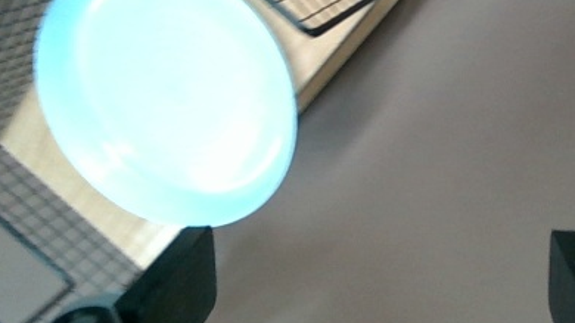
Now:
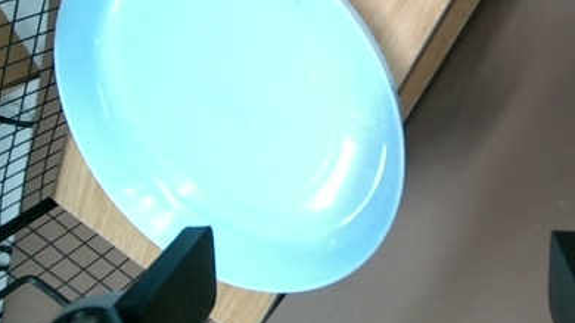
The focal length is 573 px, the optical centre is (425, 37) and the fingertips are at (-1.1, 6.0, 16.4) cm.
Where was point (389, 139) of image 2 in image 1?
[286, 128]
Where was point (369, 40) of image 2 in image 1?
[283, 60]
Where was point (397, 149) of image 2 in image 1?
[290, 136]
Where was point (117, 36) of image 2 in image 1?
[89, 33]
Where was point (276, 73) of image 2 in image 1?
[212, 72]
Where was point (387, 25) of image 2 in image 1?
[295, 52]
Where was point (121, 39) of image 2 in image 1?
[92, 36]
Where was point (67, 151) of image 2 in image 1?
[20, 106]
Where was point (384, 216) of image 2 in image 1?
[274, 179]
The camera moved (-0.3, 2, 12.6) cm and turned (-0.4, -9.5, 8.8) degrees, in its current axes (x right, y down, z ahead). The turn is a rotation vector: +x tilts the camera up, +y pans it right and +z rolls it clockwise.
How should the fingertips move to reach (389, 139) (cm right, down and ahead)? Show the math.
In image 1: (286, 128)
Lens distortion: small
Without the rotation = (286, 128) rotated by (0.4, 9.5, -8.8) degrees = (398, 134)
Shift in x = 398 - 389 = 9 px, too small to triangulate
Depth ≈ 24.6 cm
Right of the camera = (x - centre x) * depth / focal length = (389 - 425) * 24.6 / 573 = -1.5 cm
Down from the camera = (y - centre y) * depth / focal length = (139 - 37) * 24.6 / 573 = 4.4 cm
From the fingertips = (right, down, depth) - fingertips = (-1.5, 4.4, 24.6) - (-1.1, 6.0, 16.4) = (-0.4, -1.6, 8.2) cm
Between the fingers? no
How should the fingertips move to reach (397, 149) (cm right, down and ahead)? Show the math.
In image 1: (290, 136)
Lens distortion: small
Without the rotation = (290, 136) rotated by (0.4, 9.5, -8.8) degrees = (403, 142)
Shift in y = 142 - 149 = -7 px, too small to triangulate
Depth ≈ 24.2 cm
Right of the camera = (x - centre x) * depth / focal length = (397 - 425) * 24.2 / 573 = -1.2 cm
Down from the camera = (y - centre y) * depth / focal length = (149 - 37) * 24.2 / 573 = 4.7 cm
From the fingertips = (right, down, depth) - fingertips = (-1.2, 4.7, 24.2) - (-1.1, 6.0, 16.4) = (-0.1, -1.3, 7.8) cm
Between the fingers? no
